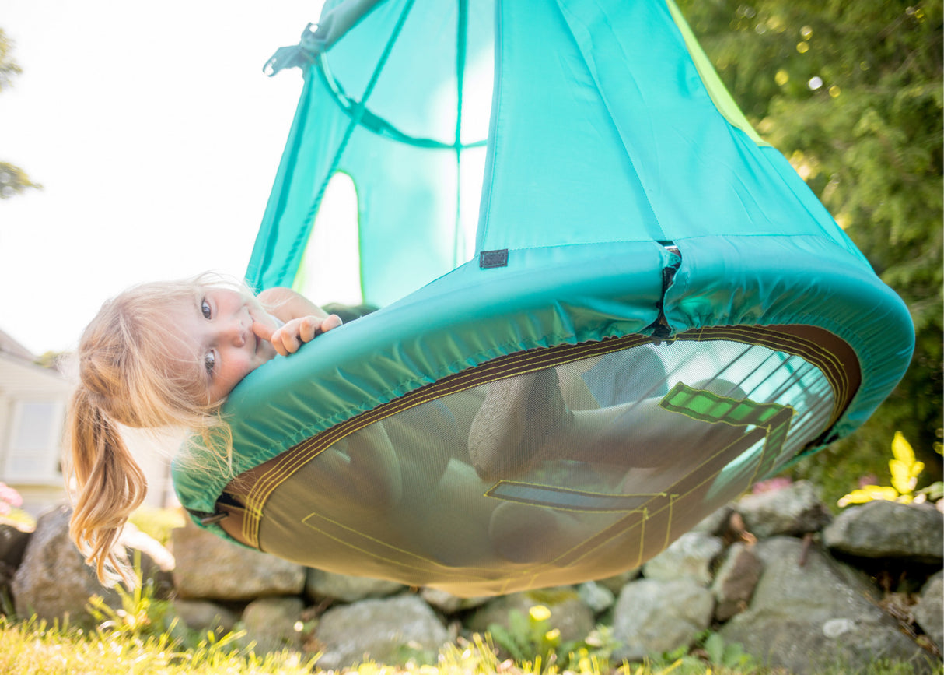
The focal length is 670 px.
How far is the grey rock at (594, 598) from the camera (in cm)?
274.2
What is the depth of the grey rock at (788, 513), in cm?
270.3
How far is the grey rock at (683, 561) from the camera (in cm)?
267.4
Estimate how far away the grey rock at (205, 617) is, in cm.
251.2
